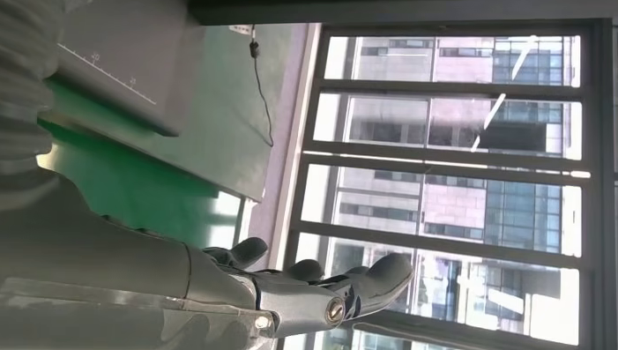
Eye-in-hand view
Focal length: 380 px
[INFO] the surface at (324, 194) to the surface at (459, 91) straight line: 1.23 metres
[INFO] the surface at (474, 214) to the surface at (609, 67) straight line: 1.25 metres
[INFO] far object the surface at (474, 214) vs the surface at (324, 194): The surface at (324, 194)
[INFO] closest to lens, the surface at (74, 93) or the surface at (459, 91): The surface at (74, 93)
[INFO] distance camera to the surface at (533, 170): 2.42 metres
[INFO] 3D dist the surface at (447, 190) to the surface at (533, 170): 0.55 metres
